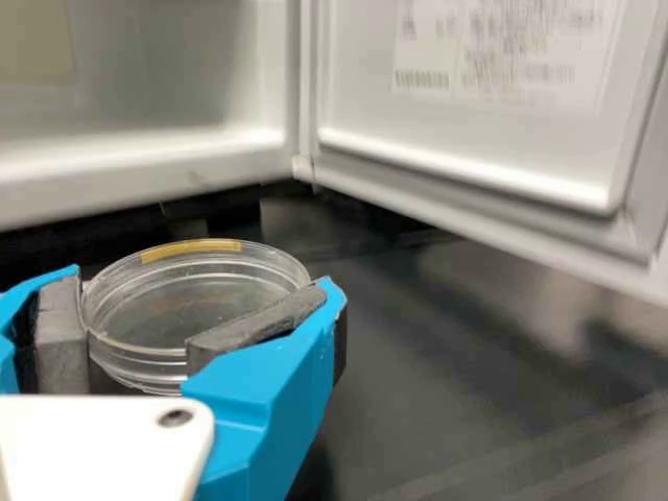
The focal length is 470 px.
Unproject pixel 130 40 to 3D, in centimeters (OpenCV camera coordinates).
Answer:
(-24.3, -25.3, 57.8)

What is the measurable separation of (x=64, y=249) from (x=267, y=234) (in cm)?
15.6

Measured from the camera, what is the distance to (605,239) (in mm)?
245

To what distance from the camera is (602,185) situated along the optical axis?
0.789 feet

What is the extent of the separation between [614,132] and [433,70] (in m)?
0.123

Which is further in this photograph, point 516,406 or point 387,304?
point 387,304

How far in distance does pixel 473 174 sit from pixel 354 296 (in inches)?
4.32

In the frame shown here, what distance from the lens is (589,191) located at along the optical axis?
244mm

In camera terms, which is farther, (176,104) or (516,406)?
(176,104)

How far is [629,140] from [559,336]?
115 mm

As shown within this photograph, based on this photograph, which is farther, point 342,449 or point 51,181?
point 51,181

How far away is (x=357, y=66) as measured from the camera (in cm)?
37.1

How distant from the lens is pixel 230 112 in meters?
0.509

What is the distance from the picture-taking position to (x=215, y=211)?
1.339ft

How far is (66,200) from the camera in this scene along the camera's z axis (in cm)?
32.2

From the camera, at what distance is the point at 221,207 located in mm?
412

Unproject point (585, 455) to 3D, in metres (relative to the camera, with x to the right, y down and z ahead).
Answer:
(0.105, 0.086, 0.194)

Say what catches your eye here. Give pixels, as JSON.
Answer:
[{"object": "petri dish", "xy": [176, 299]}]
